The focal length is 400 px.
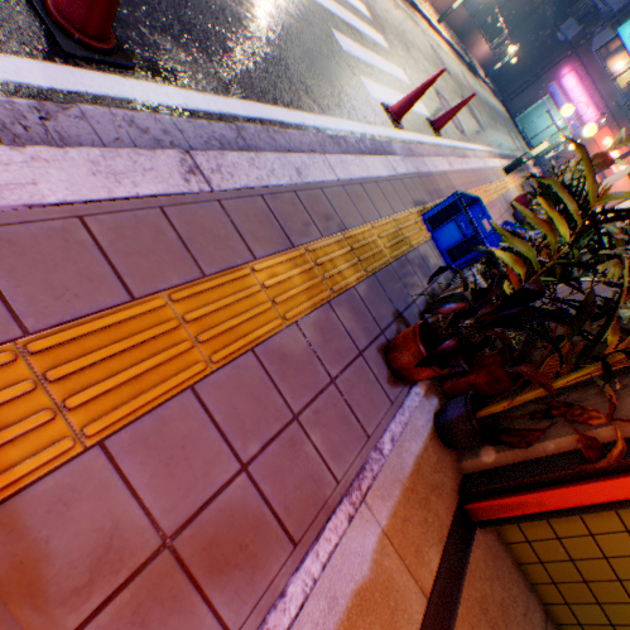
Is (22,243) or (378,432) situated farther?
(378,432)

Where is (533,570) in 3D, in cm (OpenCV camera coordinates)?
(131, 154, 236)

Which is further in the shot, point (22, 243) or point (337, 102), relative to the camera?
point (337, 102)

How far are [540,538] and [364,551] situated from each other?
53.9 inches

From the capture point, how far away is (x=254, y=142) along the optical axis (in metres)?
2.83

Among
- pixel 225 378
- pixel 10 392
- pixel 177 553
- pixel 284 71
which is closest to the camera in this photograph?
pixel 10 392

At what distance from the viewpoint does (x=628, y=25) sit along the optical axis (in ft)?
111

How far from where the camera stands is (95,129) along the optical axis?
185 centimetres

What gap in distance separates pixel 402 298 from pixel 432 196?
95.2 inches

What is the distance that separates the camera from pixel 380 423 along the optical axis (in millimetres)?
2037

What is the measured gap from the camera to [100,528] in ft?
3.15

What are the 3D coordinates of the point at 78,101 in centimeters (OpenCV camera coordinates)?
(-107, -95, 187)

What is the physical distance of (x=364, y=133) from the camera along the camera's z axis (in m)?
4.77

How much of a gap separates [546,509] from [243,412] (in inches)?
65.6

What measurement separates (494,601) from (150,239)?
7.97 feet

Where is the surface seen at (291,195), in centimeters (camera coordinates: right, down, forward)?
(-15, -70, 245)

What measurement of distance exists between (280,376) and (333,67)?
466 cm

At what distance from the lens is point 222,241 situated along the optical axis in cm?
181

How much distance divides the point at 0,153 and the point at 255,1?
151 inches

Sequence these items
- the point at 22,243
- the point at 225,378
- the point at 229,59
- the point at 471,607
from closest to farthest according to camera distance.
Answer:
the point at 22,243, the point at 225,378, the point at 471,607, the point at 229,59

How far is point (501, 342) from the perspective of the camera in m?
3.31

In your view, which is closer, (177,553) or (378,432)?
(177,553)

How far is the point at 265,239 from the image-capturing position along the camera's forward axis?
2.05m
